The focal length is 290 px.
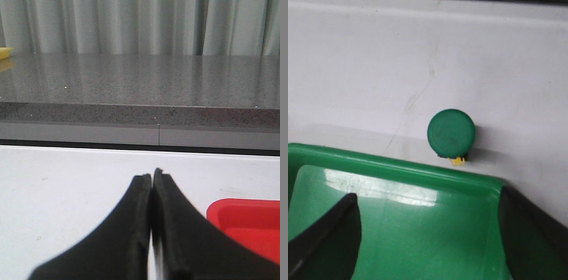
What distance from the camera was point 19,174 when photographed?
0.510 m

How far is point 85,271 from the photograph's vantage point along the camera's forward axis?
0.060 metres

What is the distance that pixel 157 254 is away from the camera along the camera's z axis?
95mm

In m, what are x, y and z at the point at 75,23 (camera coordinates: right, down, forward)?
(-0.232, -0.420, 1.031)

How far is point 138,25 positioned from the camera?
1028mm

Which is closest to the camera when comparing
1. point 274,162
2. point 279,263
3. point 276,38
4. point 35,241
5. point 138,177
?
point 138,177

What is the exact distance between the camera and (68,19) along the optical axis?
1053mm

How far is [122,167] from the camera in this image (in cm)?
52.3

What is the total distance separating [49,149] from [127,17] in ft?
2.061

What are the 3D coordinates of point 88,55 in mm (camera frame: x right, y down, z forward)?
(-185, -307, 1039)

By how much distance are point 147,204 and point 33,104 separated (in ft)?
1.712

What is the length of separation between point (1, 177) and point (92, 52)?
2.323ft

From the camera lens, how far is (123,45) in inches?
41.08

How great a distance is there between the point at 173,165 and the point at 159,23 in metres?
0.641

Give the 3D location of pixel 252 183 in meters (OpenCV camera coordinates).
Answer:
(0.184, 0.072, 0.466)

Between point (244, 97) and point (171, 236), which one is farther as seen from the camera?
point (244, 97)

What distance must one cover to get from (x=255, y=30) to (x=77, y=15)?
2.019 ft

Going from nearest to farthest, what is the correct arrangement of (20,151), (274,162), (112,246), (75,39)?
(112,246) → (274,162) → (20,151) → (75,39)

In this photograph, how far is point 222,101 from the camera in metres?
0.549

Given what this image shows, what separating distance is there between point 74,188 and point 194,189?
0.630 feet

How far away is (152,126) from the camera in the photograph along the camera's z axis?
55.5cm

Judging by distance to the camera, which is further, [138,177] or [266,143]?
[266,143]

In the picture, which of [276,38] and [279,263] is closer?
[279,263]
